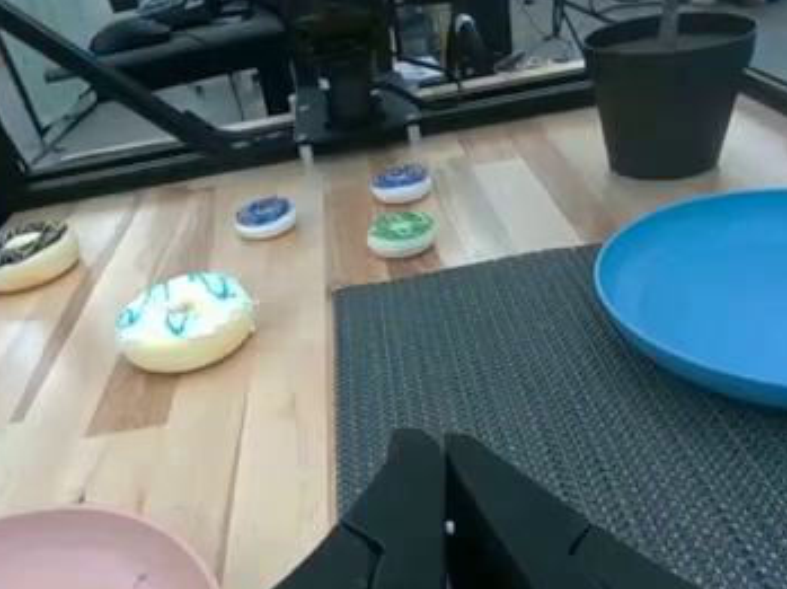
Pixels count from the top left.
To reach the pink plate at (80, 563) from the image centre, should the gripper move towards or away from the image's right edge?
(A) away from
(B) towards
A
Would the pink plate at (80, 563) sit on the right once the photo is rotated through 180 degrees?
(A) no
(B) yes
B
Say the cream donut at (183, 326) is blown leftward. Does it drift toward the middle or the edge of the image?
(A) the middle
(B) the edge
B
Does dragging the cream donut rightward take it away from the middle of the image?
(A) no
(B) yes
A
